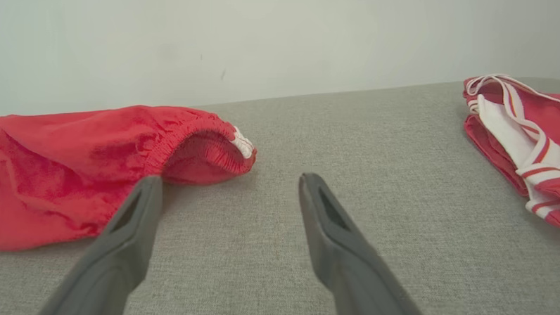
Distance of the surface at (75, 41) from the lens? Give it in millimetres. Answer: ~591 millimetres
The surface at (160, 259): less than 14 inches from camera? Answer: yes
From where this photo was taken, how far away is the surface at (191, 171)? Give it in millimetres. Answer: ~272 millimetres
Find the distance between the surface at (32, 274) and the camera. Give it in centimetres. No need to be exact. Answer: ~22 centimetres
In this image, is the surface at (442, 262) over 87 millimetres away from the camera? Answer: yes
